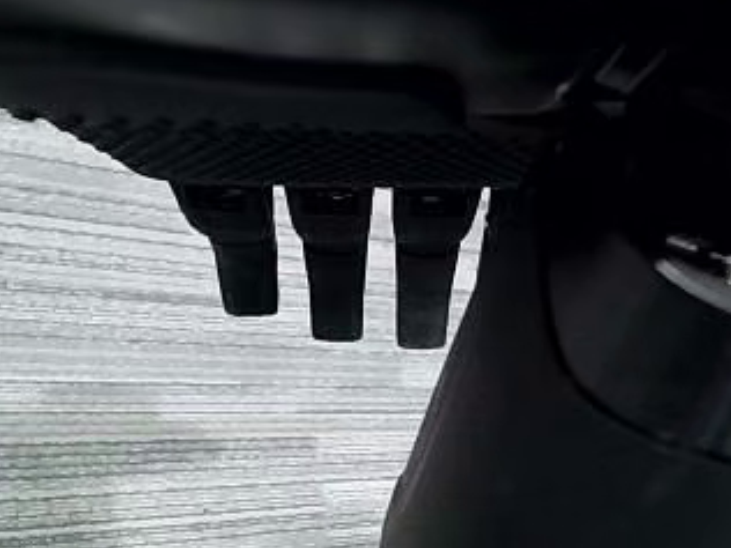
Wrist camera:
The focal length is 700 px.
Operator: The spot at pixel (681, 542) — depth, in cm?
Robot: 5.9 cm
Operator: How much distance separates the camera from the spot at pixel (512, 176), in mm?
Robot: 76 mm
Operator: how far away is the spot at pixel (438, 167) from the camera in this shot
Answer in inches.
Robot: 3.1 in
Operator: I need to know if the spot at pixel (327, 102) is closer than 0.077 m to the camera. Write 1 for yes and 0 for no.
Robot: 1
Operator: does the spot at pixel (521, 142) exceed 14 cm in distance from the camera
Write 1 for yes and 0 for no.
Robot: 0
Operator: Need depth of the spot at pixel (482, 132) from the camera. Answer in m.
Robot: 0.066 m
